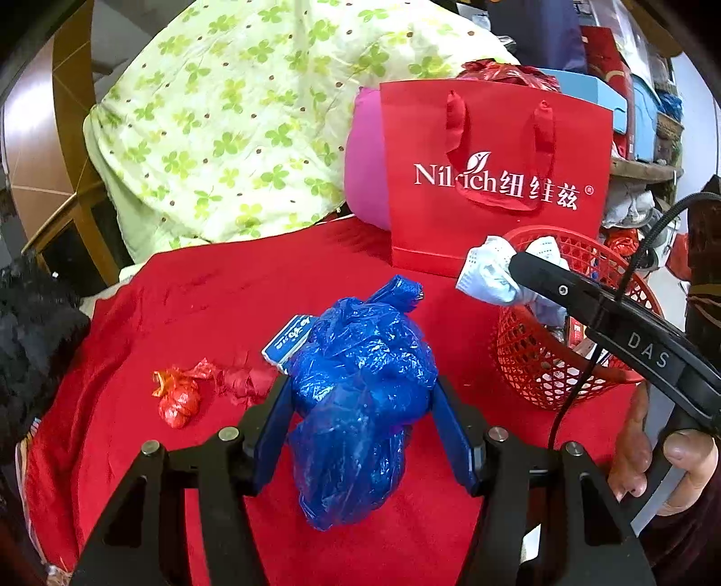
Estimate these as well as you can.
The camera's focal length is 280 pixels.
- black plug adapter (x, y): not found
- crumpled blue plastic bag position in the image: x=360, y=387
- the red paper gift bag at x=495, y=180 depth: 13 inches
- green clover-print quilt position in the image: x=235, y=112
